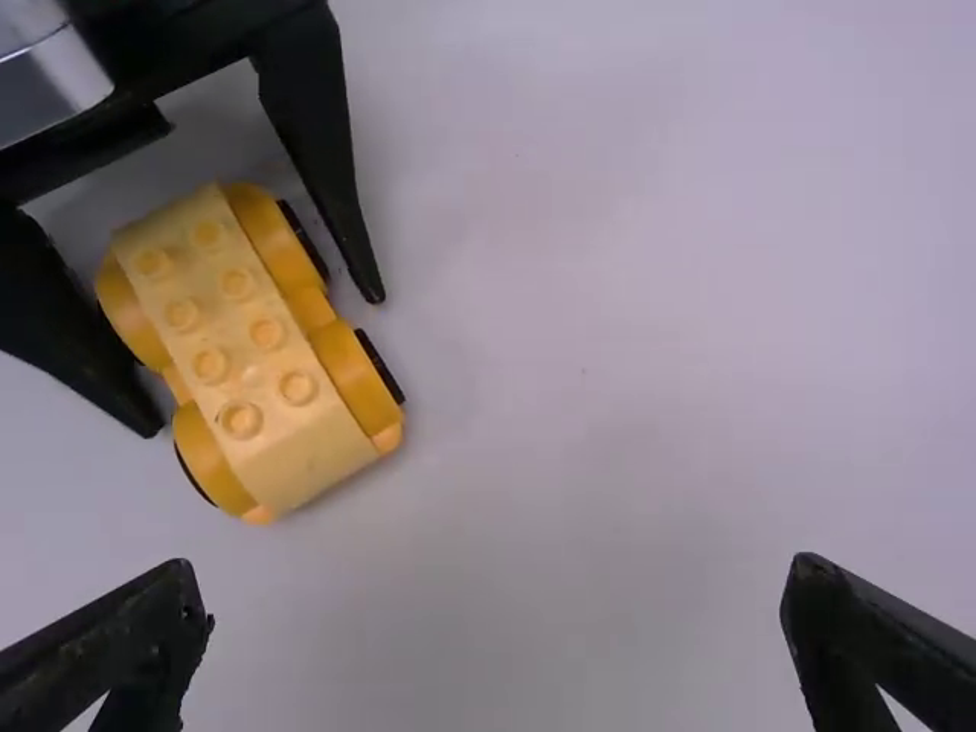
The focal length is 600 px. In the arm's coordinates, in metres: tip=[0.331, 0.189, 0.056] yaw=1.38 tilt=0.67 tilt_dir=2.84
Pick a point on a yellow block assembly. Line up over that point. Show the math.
Yellow block assembly: at (211, 288)
Going straight down, the gripper lands at: (471, 549)
Offset right in the image ≈ -0.068 m
Offset up in the image ≈ 0.069 m
Image right, in the arm's axes = (cos(yaw), sin(yaw)) = (cos(1.38), sin(1.38)) = (0.190, 0.982)
Image up, in the arm's axes = (-sin(yaw), cos(yaw)) = (-0.982, 0.190)
Move = offset right × image right + offset up × image up = -0.068 × (0.190, 0.982) + 0.069 × (-0.982, 0.190) = (-0.081, -0.054) m
Target = tip + move = (0.331, 0.189) + (-0.081, -0.054) = (0.250, 0.135) m
Distance to move = √((-0.081)² + (-0.054)²) = 0.097 m
Lined up before the move (within 0.02 m)? 0.097 ≥ 0.02, so no
